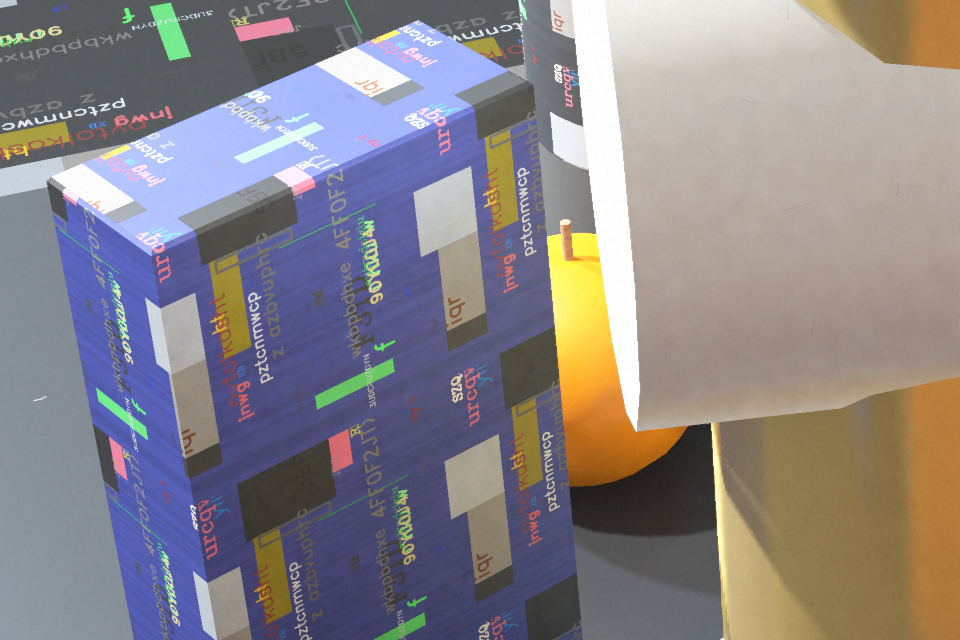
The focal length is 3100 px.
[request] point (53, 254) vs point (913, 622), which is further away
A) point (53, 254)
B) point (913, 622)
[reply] A)
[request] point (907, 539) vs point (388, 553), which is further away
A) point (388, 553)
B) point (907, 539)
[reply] A)
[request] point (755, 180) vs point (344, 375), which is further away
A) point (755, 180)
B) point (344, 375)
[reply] B)
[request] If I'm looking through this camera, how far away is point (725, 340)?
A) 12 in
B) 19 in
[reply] B)
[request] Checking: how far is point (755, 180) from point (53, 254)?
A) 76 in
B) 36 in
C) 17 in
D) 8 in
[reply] C)
